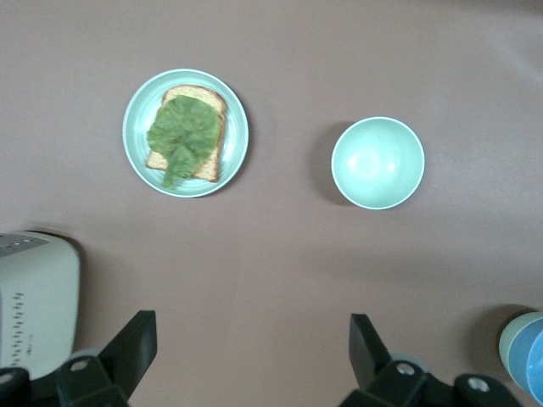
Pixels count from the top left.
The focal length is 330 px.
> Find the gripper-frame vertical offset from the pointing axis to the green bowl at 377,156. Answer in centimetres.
11.1 centimetres up.
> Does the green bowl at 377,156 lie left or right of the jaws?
Right.
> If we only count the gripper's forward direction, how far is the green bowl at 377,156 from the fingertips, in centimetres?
36.6 centimetres.
